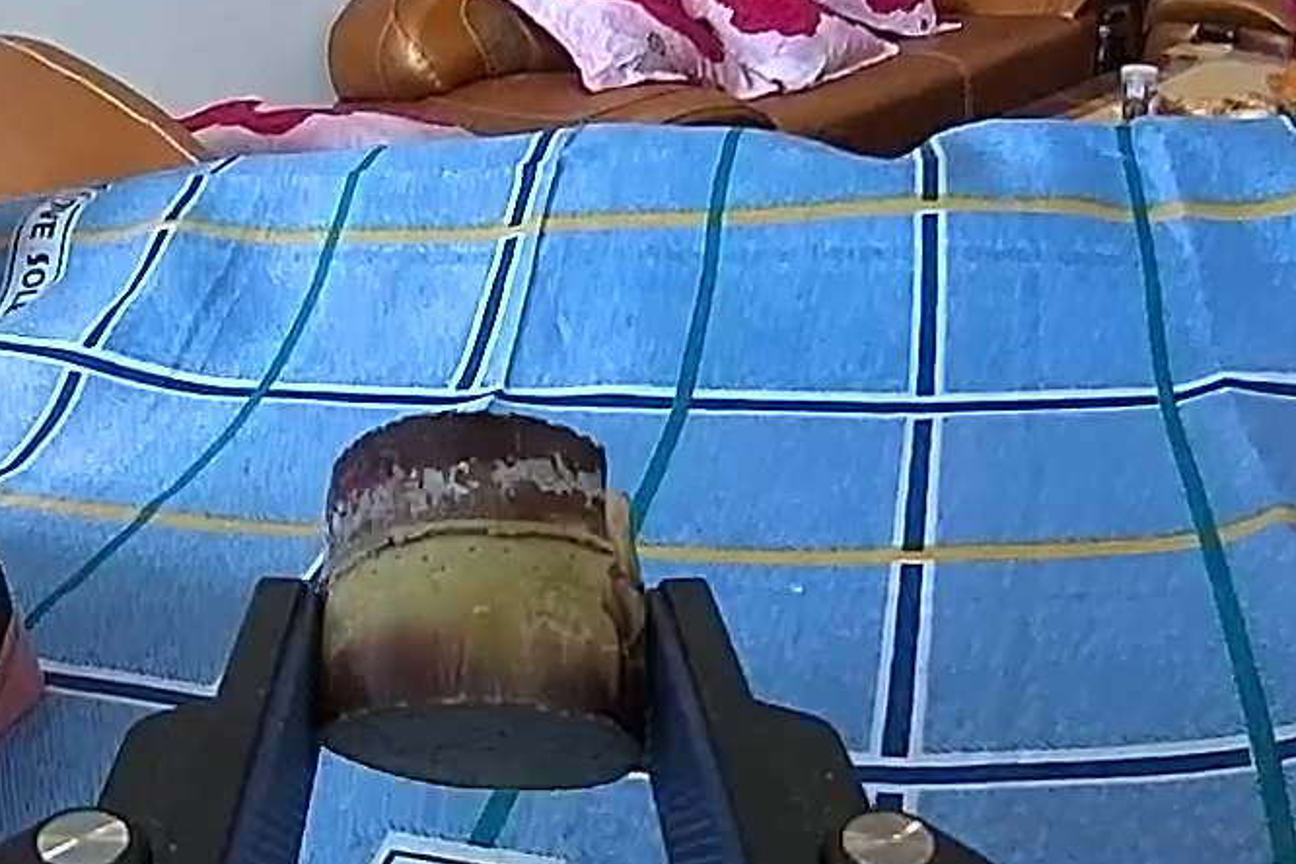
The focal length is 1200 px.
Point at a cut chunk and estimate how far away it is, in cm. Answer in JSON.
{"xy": [479, 610], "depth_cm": 10.3}
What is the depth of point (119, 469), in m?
0.404
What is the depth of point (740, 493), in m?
0.328
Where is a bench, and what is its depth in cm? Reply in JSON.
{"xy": [1141, 522], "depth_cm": 27.1}
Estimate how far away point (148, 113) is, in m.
1.306
